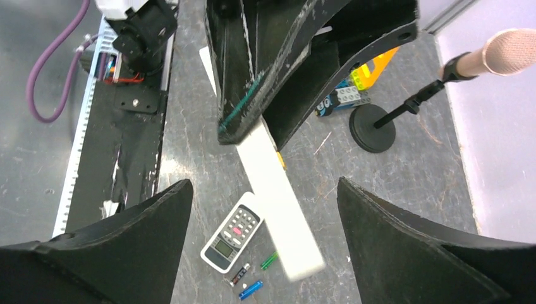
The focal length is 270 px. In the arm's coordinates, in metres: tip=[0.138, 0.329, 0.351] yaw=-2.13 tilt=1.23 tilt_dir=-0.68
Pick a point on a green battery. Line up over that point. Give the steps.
Green battery: pixel (265, 265)
Going straight down, the gripper lands at: (264, 184)
Offset right in the picture ~ 0.106 m
Offset up in the picture ~ -0.064 m
Picture right, in the arm's axes = (cos(yaw), sin(yaw)) = (cos(-2.13), sin(-2.13)) = (-0.531, -0.848)
Picture up, in the arm's axes = (-sin(yaw), cos(yaw)) = (0.848, -0.531)
Move = offset right * picture right + offset up * picture up = 0.106 * (-0.531, -0.848) + (-0.064) * (0.848, -0.531) = (-0.111, -0.056) m
New position = tip + move = (0.138, 0.329) + (-0.111, -0.056) = (0.027, 0.273) m
Distance to move = sqrt((-0.111)**2 + (-0.056)**2) = 0.124 m
Already lined up (within 0.02 m)? 0.124 >= 0.02, so no
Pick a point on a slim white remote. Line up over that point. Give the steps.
Slim white remote: pixel (224, 247)
Going straight down, the gripper lands at: (264, 184)
Offset right in the picture ~ 0.035 m (as if seen from straight overhead; perspective puts the point's pixel left of the landing spot)
Offset up in the picture ~ -0.035 m
Picture right, in the arm's axes = (cos(yaw), sin(yaw)) = (cos(-2.13), sin(-2.13)) = (-0.531, -0.848)
Picture up, in the arm's axes = (-sin(yaw), cos(yaw)) = (0.848, -0.531)
Move = offset right * picture right + offset up * picture up = 0.035 * (-0.531, -0.848) + (-0.035) * (0.848, -0.531) = (-0.048, -0.011) m
New position = tip + move = (0.138, 0.329) + (-0.048, -0.011) = (0.090, 0.318) m
Distance to move = sqrt((-0.048)**2 + (-0.011)**2) = 0.049 m
Already lined up (within 0.02 m)? 0.049 >= 0.02, so no
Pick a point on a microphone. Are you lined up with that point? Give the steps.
Microphone: pixel (505, 56)
Going straight down, the gripper lands at: (264, 184)
Offset right in the picture ~ 0.277 m
Offset up in the picture ~ 0.158 m
Picture right, in the arm's axes = (cos(yaw), sin(yaw)) = (cos(-2.13), sin(-2.13)) = (-0.531, -0.848)
Picture up, in the arm's axes = (-sin(yaw), cos(yaw)) = (0.848, -0.531)
Move = offset right * picture right + offset up * picture up = 0.277 * (-0.531, -0.848) + 0.158 * (0.848, -0.531) = (-0.013, -0.319) m
New position = tip + move = (0.138, 0.329) + (-0.013, -0.319) = (0.125, 0.010) m
Distance to move = sqrt((-0.013)**2 + (-0.319)**2) = 0.319 m
Lined up (within 0.02 m)? 0.319 >= 0.02, so no
